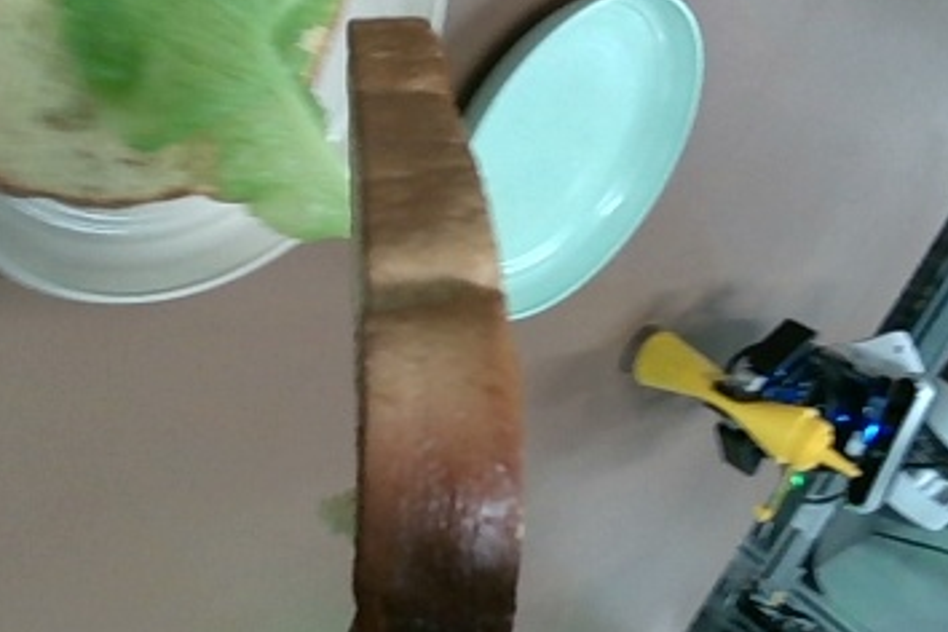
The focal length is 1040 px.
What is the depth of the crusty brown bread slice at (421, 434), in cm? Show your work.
Physical size ≈ 1.7 cm
Opposite edges: (359, 435), (519, 434)
Size in the image = √((519 - 359)² + (435 - 434)²) = 160 px
Distance = focal length × physical size / size in the image = 1040 × 1.7 / 160 = 11.1 cm
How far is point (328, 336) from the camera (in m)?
0.522
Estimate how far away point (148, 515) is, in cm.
48.9
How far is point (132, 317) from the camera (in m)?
0.419
